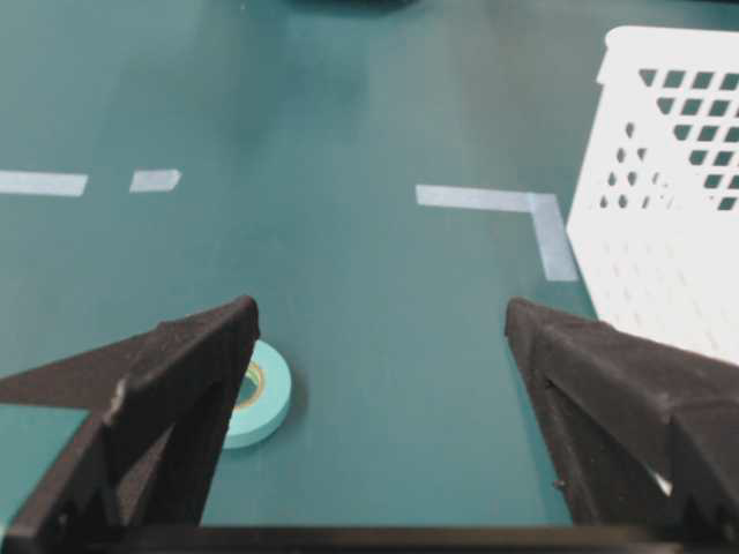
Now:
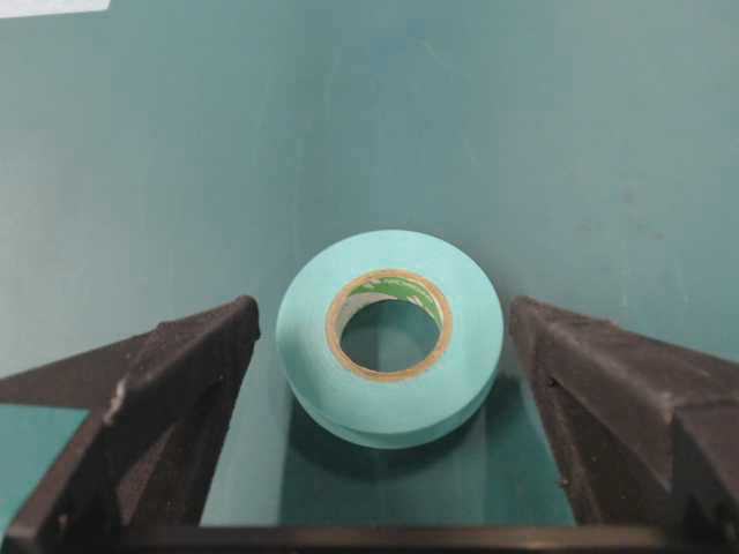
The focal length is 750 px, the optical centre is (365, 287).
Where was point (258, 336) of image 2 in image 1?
on the gripper
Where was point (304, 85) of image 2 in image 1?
[199, 254]
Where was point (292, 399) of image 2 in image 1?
hidden
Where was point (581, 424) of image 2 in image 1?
on the gripper
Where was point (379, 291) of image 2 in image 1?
hidden
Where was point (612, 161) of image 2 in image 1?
[365, 313]
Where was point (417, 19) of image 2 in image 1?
[270, 224]
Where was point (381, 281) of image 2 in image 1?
hidden
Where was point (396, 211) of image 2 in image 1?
hidden
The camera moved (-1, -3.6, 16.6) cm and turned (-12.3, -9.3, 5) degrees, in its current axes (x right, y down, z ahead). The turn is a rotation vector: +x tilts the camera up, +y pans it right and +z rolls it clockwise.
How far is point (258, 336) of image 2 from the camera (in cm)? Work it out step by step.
Match in image 1: it moves with the camera, so can't triangulate
Estimated depth ≈ 16.0 cm
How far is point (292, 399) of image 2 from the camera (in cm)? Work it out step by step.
Match in image 1: hidden, so can't triangulate
Estimated depth ≈ 18.1 cm
